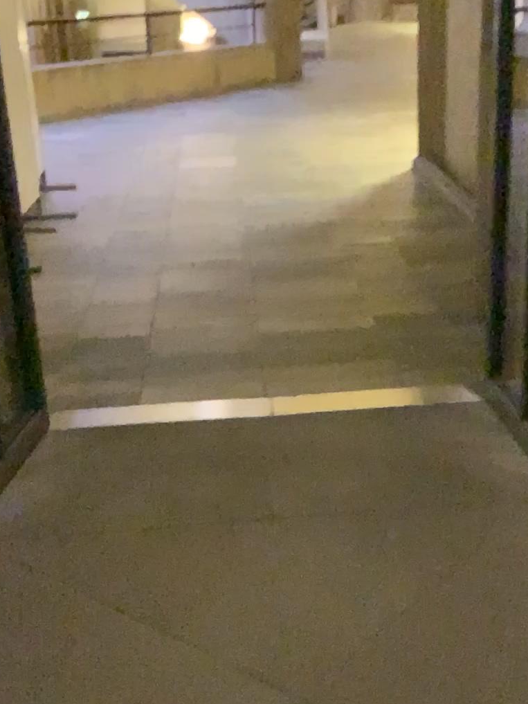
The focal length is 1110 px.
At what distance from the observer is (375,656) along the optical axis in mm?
2463

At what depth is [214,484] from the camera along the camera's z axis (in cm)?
331

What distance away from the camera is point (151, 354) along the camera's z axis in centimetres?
438

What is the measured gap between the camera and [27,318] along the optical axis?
470cm

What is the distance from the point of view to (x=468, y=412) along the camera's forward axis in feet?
12.2

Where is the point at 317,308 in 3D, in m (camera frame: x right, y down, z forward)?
(0.24, -0.19, 4.82)

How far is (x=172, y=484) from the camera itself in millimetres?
3325

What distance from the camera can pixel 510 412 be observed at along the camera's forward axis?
350cm

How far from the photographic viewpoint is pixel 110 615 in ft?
8.81

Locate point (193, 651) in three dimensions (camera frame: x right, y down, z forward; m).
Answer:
(-0.16, 0.68, 2.53)

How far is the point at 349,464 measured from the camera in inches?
134
